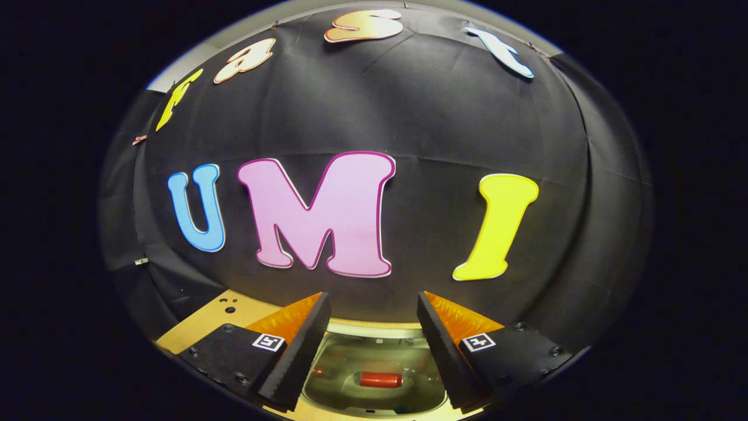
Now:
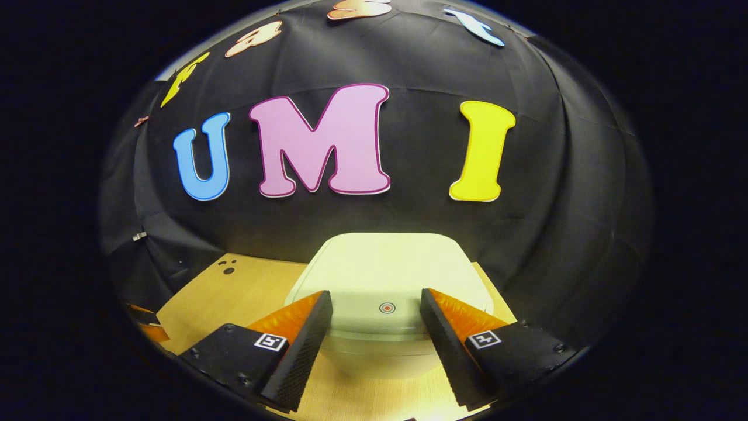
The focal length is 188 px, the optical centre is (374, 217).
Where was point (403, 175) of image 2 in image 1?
[406, 259]
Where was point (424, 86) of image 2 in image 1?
[440, 157]
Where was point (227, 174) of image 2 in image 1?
[223, 233]
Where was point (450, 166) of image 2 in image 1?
[458, 251]
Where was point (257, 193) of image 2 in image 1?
[254, 258]
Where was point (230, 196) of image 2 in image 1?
[228, 252]
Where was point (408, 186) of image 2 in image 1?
[411, 267]
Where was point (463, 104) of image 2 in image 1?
[483, 180]
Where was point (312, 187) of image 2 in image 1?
[309, 265]
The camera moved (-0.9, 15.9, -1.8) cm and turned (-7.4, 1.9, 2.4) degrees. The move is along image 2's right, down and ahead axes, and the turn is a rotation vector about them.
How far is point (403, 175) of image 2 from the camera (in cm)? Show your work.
Match in image 1: (406, 259)
Lens distortion: too large to triangulate
Depth by eye ≈ 41.9 cm
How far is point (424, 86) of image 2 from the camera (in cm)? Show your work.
Match in image 1: (440, 157)
Lens distortion: too large to triangulate
Depth by eye ≈ 30.2 cm
